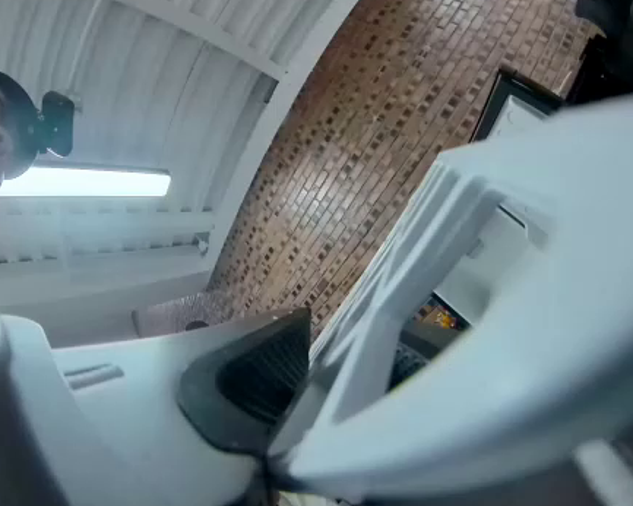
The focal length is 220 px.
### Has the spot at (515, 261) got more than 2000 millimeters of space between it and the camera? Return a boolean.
false

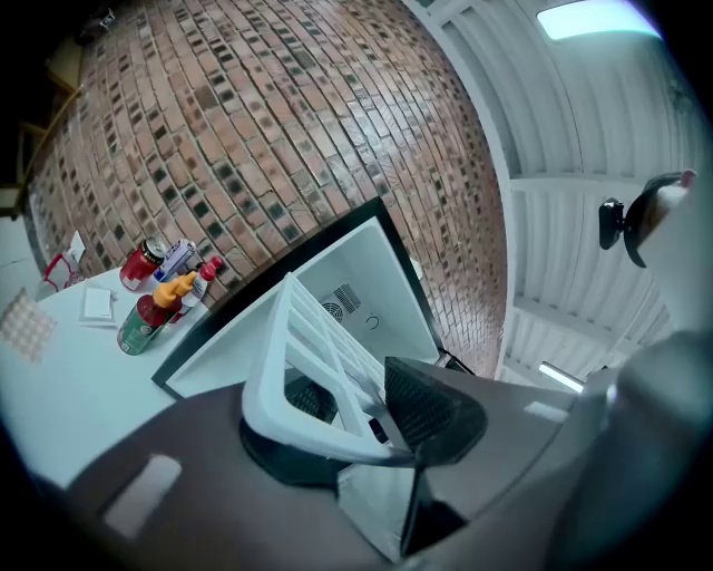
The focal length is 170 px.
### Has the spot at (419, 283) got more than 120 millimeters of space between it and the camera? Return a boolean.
true

